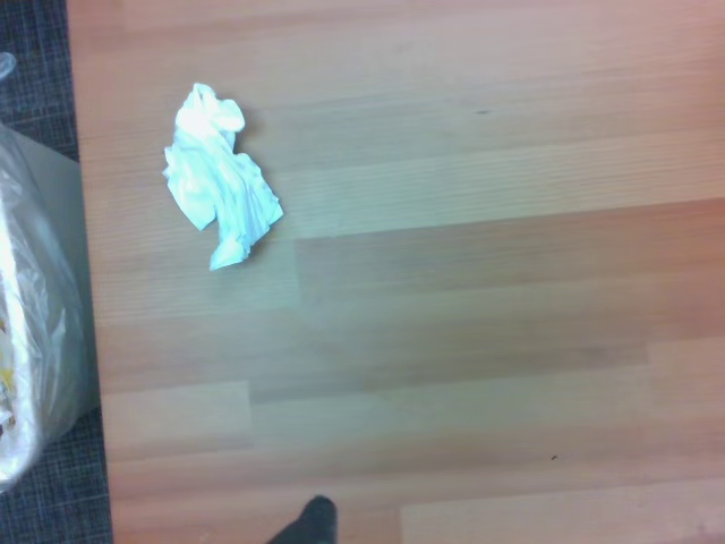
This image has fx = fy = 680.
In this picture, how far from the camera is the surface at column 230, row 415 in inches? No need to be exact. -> Approx. 17 inches.
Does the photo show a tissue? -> Yes.
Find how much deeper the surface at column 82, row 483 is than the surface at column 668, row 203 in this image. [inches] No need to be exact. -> Approx. 18 inches.
